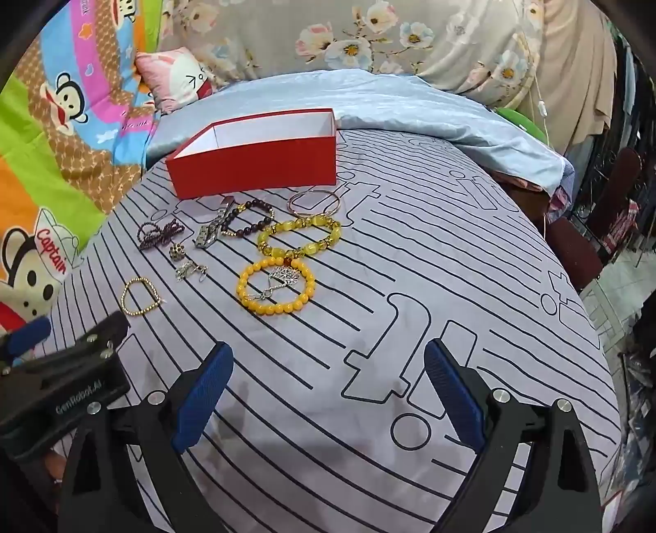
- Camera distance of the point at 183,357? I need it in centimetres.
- 16.4 centimetres.
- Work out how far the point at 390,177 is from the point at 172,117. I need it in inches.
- Around 31.6 inches, point to point.
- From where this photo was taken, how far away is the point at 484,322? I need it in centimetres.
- 17.7 centimetres, roughly.
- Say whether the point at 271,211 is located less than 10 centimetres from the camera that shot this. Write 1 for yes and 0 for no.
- 0
